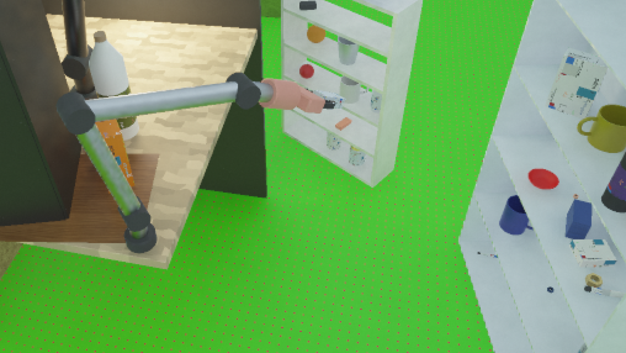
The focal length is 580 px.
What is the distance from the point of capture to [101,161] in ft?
3.395

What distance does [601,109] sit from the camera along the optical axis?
5.040ft

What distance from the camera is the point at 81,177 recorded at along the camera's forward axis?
1.402 meters

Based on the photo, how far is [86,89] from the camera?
1.575 meters

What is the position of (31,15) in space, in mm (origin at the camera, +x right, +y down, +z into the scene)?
(-598, -342, 1135)

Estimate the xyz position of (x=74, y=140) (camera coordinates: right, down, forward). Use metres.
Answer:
(-0.613, -0.091, 1.410)

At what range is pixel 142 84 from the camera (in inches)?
66.09

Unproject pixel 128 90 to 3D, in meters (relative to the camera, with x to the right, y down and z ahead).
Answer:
(-0.474, -0.220, 1.427)

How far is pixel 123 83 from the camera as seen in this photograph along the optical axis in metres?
1.394

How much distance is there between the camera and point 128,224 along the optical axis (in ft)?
3.836

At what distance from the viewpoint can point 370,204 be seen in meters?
2.513

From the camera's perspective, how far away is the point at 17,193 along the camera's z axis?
1.215 m
